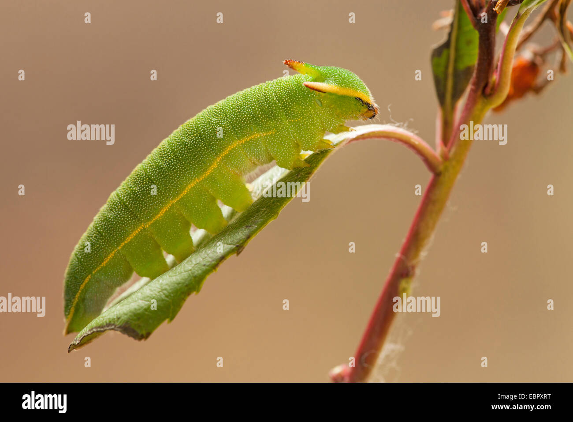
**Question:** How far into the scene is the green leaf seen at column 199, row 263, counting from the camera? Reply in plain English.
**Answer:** The green leaf seen at column 199, row 263 sits 86mm from the camera.

